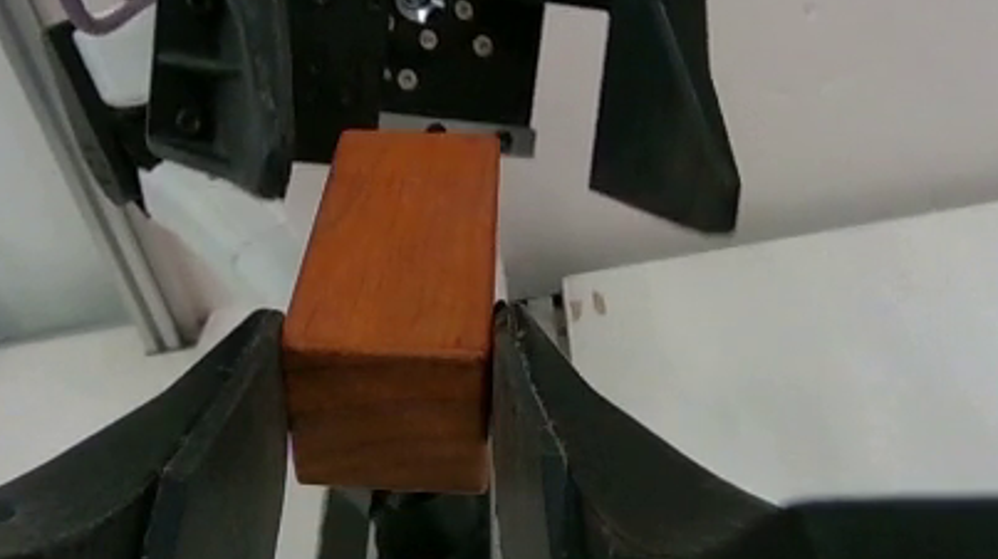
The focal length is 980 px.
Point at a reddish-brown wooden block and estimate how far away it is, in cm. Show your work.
Pixel: (390, 310)
Edges: (292, 306), (492, 314)
Size in pixels = sqrt((492 - 292)^2 + (314 - 306)^2) = 200 px
True size ≈ 3.0 cm
Distance from the camera = focal length * true size / size in pixels = 980 * 3.0 / 200 = 14.7 cm
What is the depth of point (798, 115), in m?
0.756
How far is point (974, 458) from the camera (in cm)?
55.2
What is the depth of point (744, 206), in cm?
79.6
